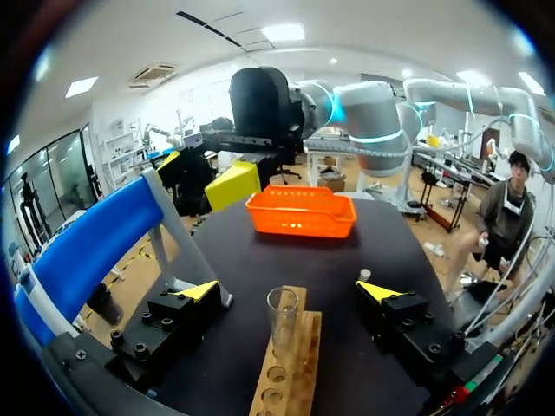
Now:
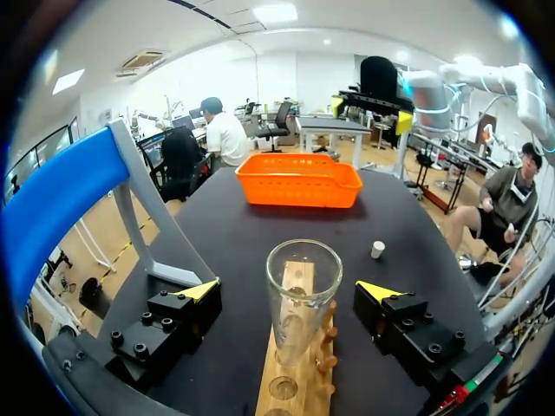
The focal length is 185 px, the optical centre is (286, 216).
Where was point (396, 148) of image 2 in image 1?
[401, 168]
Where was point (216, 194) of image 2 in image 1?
[228, 220]
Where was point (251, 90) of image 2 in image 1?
hidden
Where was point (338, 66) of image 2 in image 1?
[345, 84]
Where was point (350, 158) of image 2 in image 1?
[356, 179]
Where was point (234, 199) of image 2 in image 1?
[244, 228]
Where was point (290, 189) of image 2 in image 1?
[293, 221]
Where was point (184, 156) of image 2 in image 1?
[196, 177]
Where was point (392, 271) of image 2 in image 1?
hidden
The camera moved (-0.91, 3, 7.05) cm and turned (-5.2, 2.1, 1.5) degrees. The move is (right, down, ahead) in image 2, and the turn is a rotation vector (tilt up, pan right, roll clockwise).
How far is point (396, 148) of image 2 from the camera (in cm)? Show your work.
Same point in image 1: (401, 168)
Lens distortion: too large to triangulate
Depth by eye ≈ 360.9 cm
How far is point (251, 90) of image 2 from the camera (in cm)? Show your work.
Same point in image 1: hidden, so can't triangulate
Depth by eye ≈ 413.2 cm
